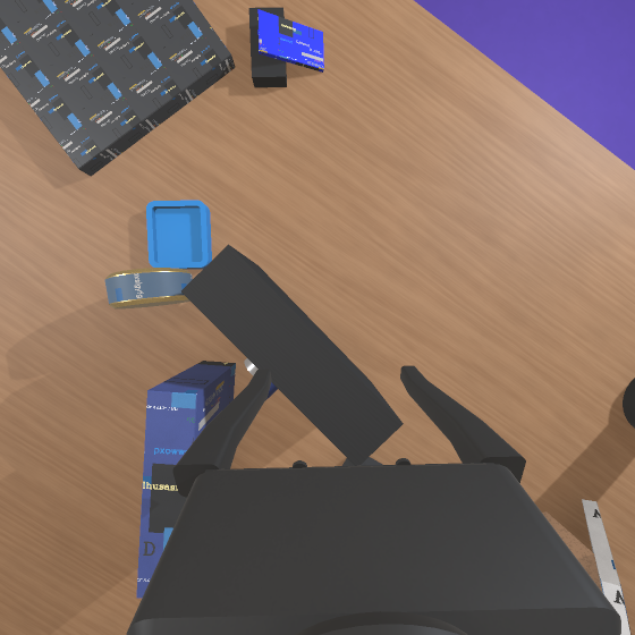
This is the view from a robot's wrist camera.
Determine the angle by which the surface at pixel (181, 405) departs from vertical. 90°
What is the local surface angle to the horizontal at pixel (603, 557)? 90°
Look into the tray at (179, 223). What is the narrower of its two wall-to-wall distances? 58 millimetres
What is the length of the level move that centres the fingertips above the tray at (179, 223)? 217 millimetres
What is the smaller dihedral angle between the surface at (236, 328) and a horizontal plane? 0°
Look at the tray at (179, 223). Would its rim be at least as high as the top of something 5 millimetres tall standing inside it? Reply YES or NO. YES
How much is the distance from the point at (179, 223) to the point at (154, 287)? 110 millimetres
